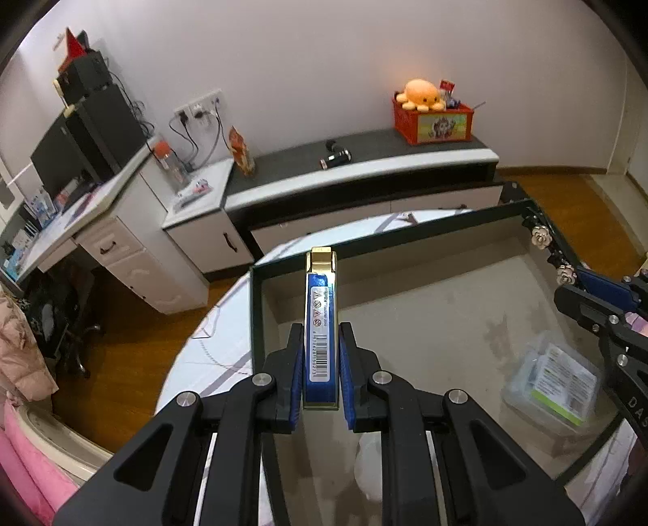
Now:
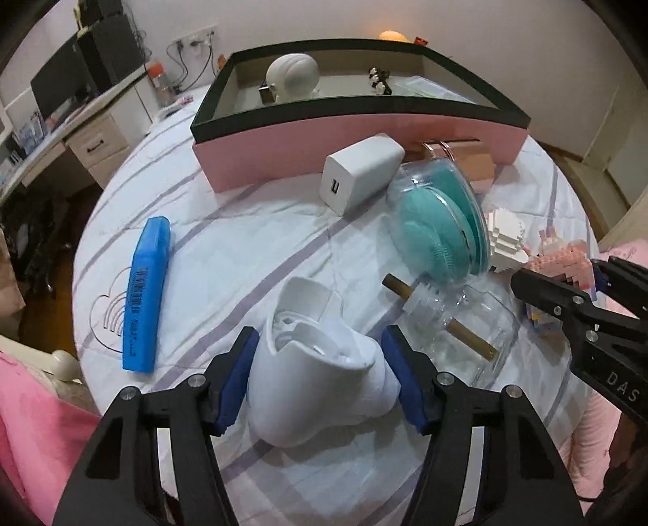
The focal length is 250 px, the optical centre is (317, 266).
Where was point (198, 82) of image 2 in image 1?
[212, 158]
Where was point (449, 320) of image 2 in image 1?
out of view
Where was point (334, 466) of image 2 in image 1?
out of view
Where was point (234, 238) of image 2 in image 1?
out of view
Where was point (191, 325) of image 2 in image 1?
out of view
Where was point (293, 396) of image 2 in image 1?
out of view
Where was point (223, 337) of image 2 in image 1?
out of view
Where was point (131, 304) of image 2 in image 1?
out of view
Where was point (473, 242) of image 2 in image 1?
out of view
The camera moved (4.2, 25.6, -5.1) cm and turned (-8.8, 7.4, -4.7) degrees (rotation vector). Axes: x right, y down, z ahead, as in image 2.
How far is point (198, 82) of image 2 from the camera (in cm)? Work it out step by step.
In image 1: (212, 158)
Lens distortion: too large to triangulate
Estimated depth ≈ 94.3 cm
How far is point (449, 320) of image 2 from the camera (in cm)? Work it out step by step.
In image 1: out of view, so can't triangulate
Estimated depth ≈ 10.9 cm
